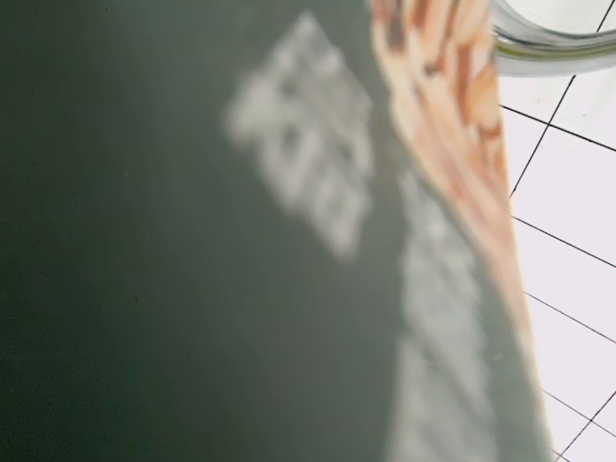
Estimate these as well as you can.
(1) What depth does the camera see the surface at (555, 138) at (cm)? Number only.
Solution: 45.0
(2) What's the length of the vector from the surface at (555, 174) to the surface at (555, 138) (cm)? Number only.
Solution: 2.7
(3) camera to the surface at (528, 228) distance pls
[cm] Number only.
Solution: 47.6
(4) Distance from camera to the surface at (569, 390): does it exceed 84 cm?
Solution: No
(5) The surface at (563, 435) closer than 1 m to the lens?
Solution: Yes
